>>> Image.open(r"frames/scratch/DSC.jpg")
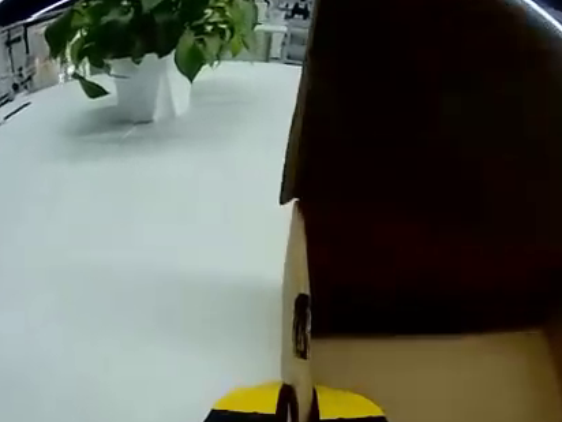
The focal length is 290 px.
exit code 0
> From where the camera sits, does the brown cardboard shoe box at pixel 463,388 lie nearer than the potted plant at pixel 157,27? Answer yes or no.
yes
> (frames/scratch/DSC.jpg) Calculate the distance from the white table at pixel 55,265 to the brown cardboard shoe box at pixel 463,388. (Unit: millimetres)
364 millimeters
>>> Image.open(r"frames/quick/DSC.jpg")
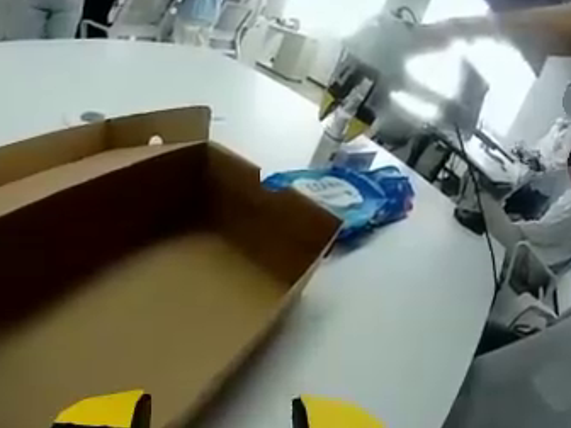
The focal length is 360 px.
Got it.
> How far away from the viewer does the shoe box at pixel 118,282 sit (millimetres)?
264 millimeters
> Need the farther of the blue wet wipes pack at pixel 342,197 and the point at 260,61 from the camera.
the point at 260,61
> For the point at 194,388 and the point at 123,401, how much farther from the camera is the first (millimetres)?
131 millimeters
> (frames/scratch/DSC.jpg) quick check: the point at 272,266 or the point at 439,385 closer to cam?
the point at 439,385
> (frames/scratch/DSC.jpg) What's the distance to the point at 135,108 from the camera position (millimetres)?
431 millimeters
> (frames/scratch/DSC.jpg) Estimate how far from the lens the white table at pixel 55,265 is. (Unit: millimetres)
210 millimeters
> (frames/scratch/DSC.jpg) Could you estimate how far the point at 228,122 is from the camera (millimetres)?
456 millimeters
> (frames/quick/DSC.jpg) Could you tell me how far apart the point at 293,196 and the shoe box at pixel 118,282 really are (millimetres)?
166 millimeters
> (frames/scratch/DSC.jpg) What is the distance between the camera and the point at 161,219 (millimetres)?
269 millimeters
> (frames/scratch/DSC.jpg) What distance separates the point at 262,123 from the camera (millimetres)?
461 millimeters
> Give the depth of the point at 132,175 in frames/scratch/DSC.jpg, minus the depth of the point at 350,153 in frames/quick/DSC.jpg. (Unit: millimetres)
-239 millimeters
